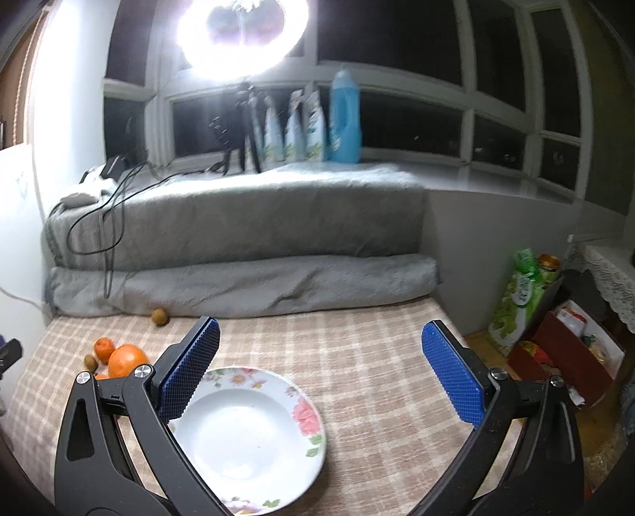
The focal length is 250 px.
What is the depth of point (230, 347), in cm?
31.6
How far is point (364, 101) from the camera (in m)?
0.99
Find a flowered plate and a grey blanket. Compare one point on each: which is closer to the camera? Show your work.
Flowered plate: at (250, 432), depth ≈ 19.8 cm
Grey blanket: at (296, 283), depth ≈ 38.1 cm
Depths: 19.8 < 38.1
Answer: flowered plate
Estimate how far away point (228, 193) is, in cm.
34.7
